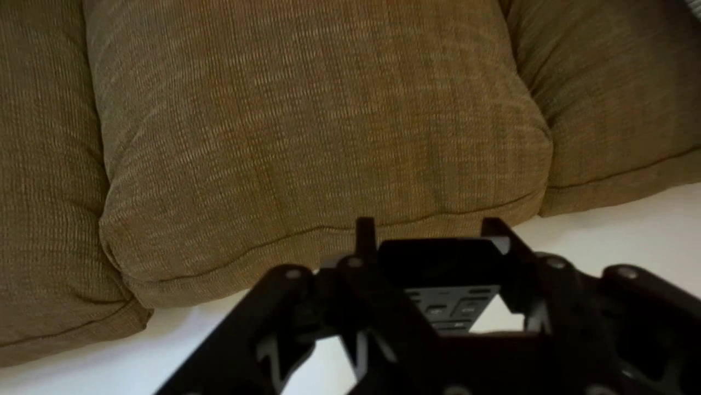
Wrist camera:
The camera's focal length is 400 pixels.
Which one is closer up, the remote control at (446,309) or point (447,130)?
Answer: remote control at (446,309)
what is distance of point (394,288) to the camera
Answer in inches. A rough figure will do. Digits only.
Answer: 4
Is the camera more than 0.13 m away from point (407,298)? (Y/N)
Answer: N.
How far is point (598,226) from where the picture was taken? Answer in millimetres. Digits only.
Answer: 637
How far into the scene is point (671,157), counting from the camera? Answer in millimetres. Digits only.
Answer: 522
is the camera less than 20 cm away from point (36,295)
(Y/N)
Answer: N.
